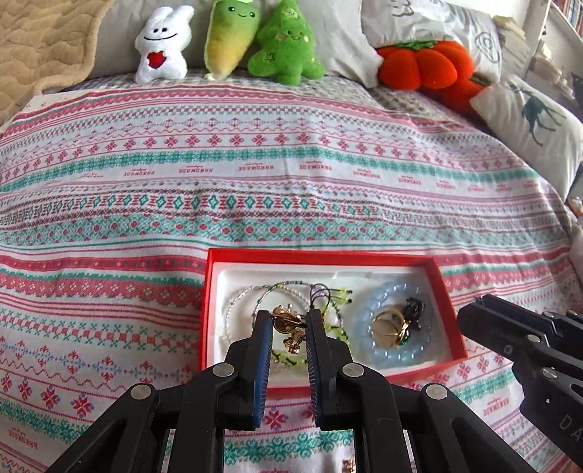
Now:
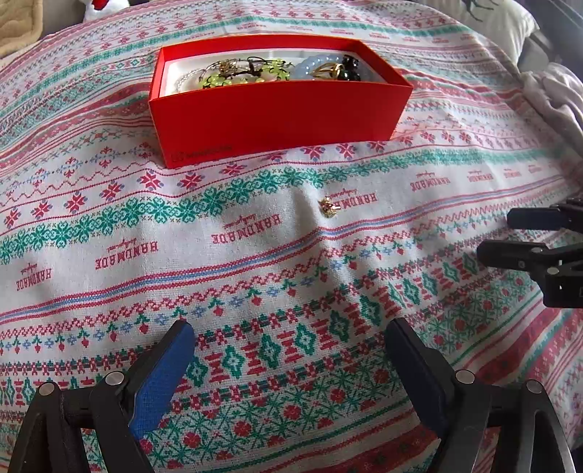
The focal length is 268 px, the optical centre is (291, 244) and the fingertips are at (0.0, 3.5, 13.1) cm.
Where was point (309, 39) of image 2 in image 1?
[381, 257]
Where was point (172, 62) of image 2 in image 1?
[222, 267]
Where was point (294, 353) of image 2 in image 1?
out of view
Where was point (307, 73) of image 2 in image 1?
[368, 327]
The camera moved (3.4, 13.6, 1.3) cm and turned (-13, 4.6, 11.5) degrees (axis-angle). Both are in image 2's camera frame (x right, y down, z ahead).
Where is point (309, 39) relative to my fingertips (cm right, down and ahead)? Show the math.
In image 1: (381, 257)
Lens distortion: too large to triangulate
Depth by eye ≈ 18.5 cm
Right of the camera ≈ 1.6 cm
Down from the camera ≈ -18.1 cm
Offset = (right, down, depth) − fingertips = (1.6, -18.1, 18.5) − (0.0, 3.5, 13.1) = (1.6, -21.6, 5.4) cm
If I closed now, would that point be between the fingertips? no
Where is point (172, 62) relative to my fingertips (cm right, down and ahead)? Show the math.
In image 1: (222, 267)
Lens distortion: too large to triangulate
Depth by eye ≈ 16.5 cm
Right of the camera ≈ -9.7 cm
Down from the camera ≈ -14.9 cm
Offset = (right, down, depth) − fingertips = (-9.7, -14.9, 16.5) − (0.0, 3.5, 13.1) = (-9.7, -18.4, 3.4) cm
If I closed now, would that point be between the fingertips? no
